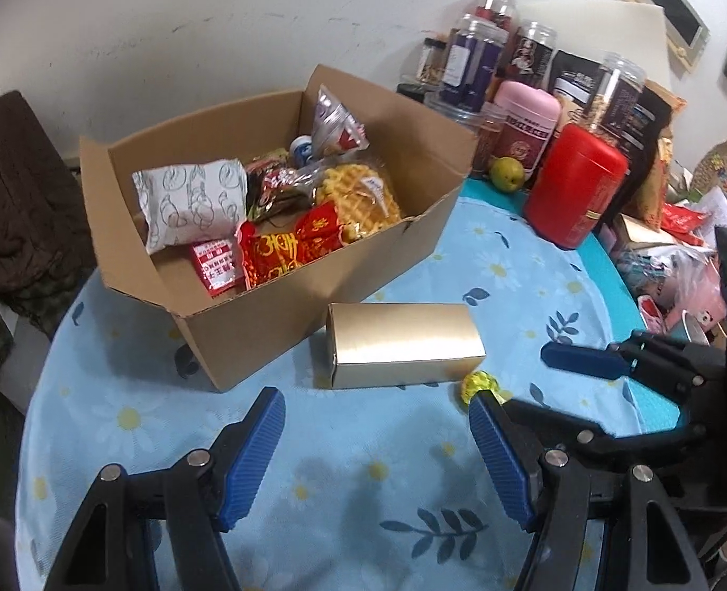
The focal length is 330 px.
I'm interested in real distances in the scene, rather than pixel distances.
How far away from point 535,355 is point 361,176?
0.21 metres

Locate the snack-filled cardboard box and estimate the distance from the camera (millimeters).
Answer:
(322, 287), 185 millimeters

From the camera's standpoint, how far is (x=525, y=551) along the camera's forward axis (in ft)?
0.47

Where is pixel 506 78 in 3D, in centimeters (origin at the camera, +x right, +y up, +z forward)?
(21.5, 33.6, 38.2)

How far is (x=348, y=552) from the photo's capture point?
138 millimetres

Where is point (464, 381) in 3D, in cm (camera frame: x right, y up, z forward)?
(6.9, -5.9, 21.1)

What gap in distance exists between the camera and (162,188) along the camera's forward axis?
0.684 ft

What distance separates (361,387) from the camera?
20.8cm

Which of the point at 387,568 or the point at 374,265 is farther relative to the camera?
the point at 374,265

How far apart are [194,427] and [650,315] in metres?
0.54

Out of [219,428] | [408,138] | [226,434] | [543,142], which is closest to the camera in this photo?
[226,434]

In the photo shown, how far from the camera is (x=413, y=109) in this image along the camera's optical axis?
0.841 ft

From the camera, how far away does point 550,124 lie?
1.249 feet

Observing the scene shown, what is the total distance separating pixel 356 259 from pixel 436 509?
159 millimetres

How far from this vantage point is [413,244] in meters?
0.24

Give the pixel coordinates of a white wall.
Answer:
[163, 17]

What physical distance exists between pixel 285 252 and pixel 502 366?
18.8 centimetres

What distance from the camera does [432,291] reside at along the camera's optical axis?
0.28 meters

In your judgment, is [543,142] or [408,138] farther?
[543,142]
